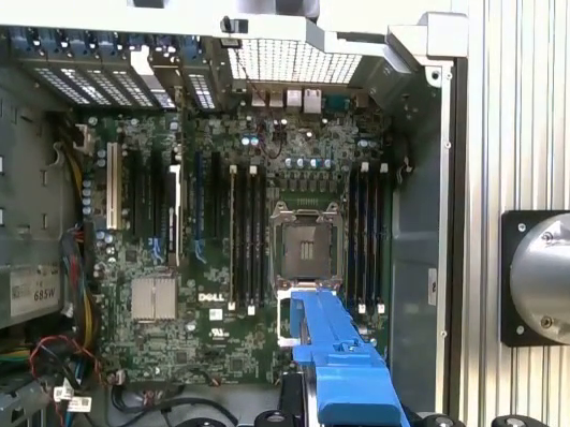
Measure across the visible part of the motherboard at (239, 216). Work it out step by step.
True size ~ 28.7 cm
Edge pixels: (233, 113), (249, 382)
Size in pixels = sqrt((249 - 233)**2 + (382 - 113)**2) = 269 px
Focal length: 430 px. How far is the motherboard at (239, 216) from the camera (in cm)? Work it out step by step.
Distance from the camera = focal length * true size / size in pixels = 430 * 28.7 / 269 = 45.9 cm
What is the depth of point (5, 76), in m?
0.317
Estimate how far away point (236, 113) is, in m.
0.446
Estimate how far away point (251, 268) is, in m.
0.450
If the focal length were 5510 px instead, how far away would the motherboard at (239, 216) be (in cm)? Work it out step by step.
Distance from the camera = focal length * true size / size in pixels = 5510 * 28.7 / 269 = 587.9 cm
